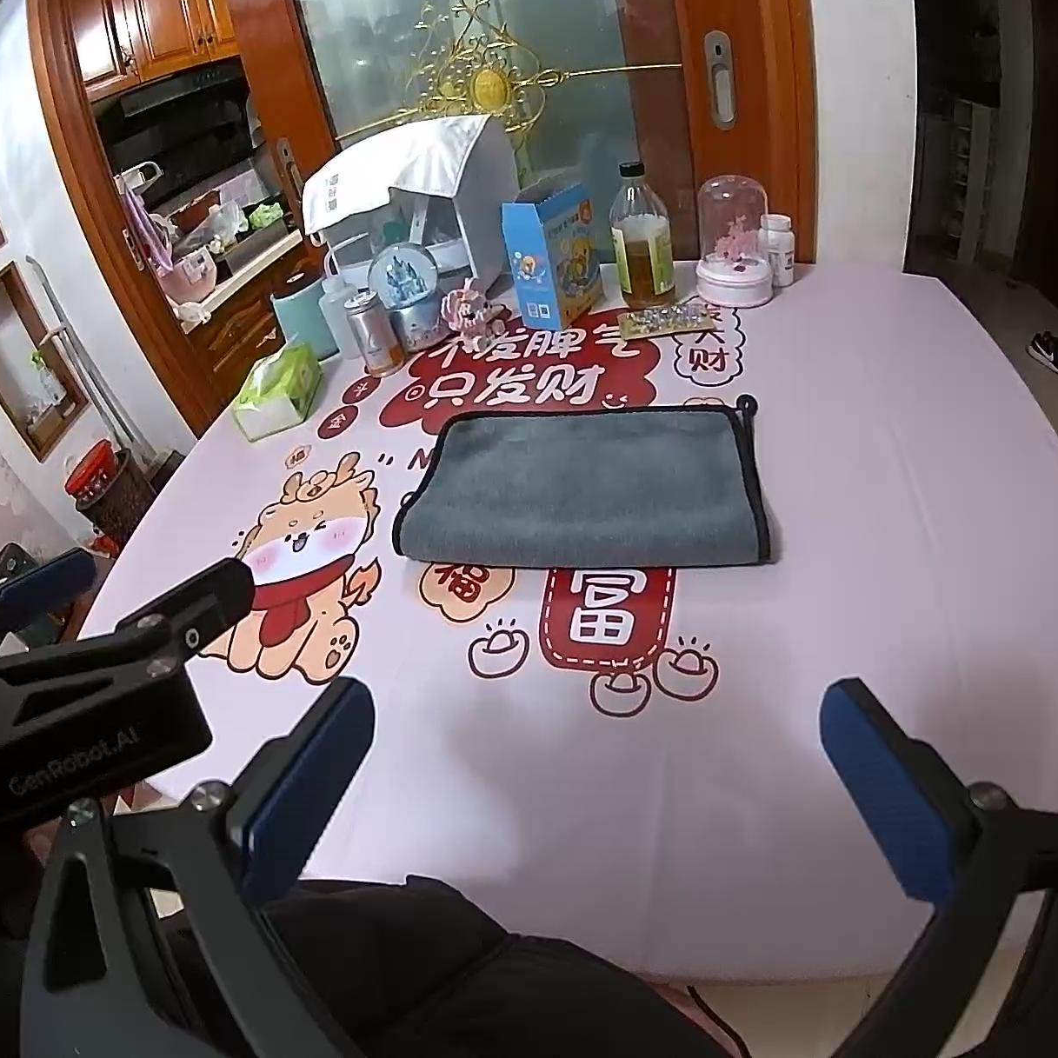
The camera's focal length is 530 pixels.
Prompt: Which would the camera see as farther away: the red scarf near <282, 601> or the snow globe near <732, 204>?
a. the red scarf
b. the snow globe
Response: b

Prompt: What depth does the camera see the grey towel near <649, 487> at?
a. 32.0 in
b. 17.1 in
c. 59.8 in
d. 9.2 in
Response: b

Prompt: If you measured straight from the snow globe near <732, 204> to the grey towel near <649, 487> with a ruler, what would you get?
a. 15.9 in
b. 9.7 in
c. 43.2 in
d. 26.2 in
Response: a

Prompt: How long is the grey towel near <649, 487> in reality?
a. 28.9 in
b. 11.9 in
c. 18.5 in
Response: b

